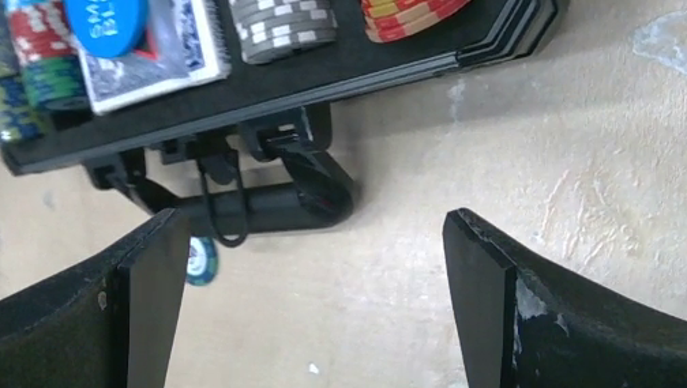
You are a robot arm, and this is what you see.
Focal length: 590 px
[request] which one is more distant the surface at (60, 194) or the surface at (458, 130)
Answer in a sentence.
[reply] That would be the surface at (60, 194).
[request] Which of these two is further from the camera: the surface at (222, 331), the surface at (94, 95)? Answer in a sentence.
[reply] The surface at (222, 331), it's more distant.
[request] Check which of the surface at (161, 12) and the surface at (221, 135) is farther from the camera. Answer in a sentence.
[reply] The surface at (221, 135) is further.
